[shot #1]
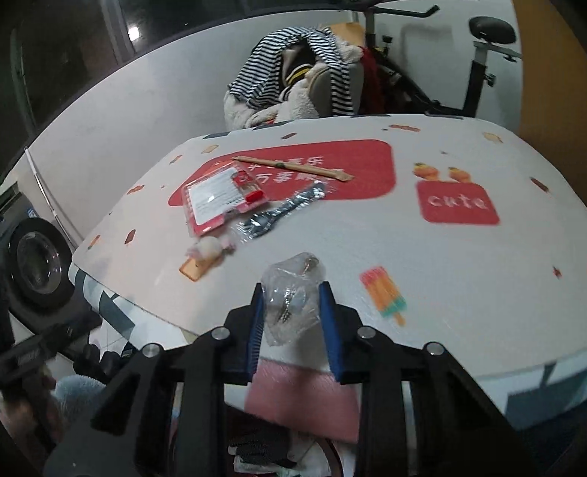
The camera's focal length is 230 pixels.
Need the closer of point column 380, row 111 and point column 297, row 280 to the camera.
point column 297, row 280
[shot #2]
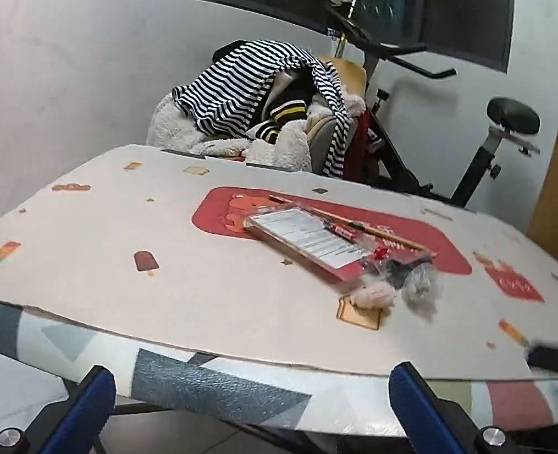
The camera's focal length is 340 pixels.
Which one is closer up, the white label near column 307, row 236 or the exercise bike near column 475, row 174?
white label
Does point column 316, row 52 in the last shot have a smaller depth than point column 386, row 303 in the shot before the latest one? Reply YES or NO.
NO.
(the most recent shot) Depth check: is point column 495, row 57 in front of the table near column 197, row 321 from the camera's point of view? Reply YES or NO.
NO.
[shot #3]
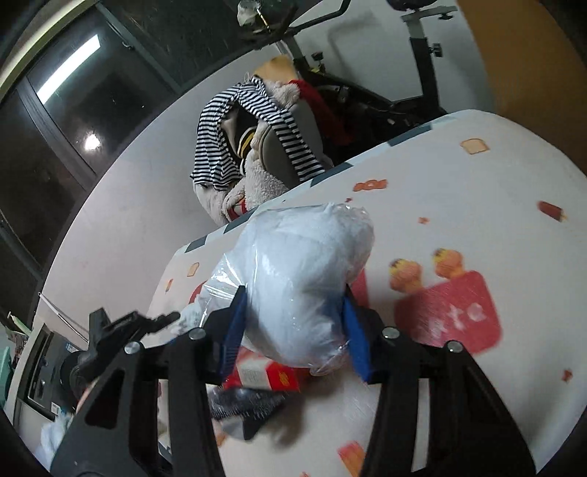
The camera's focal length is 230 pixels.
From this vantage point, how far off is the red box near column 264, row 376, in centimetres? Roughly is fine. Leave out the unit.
16
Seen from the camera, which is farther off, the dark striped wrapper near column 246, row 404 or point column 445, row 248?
point column 445, row 248
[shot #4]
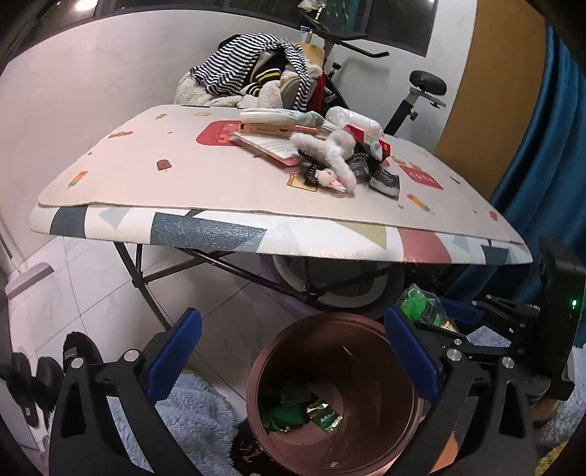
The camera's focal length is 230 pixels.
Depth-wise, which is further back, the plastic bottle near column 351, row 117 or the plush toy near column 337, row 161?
plastic bottle
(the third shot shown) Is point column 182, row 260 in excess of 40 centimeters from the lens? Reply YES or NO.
YES.
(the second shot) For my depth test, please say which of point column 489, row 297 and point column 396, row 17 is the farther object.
point column 396, row 17
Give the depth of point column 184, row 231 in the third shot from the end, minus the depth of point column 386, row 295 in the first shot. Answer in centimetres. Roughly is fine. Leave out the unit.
21
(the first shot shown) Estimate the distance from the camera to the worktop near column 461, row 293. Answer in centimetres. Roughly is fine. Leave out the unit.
14
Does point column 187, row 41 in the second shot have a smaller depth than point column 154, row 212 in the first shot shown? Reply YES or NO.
NO.
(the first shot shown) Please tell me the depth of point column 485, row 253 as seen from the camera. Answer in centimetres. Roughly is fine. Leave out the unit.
15
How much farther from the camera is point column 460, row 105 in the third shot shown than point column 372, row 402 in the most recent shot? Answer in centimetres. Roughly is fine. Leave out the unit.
32
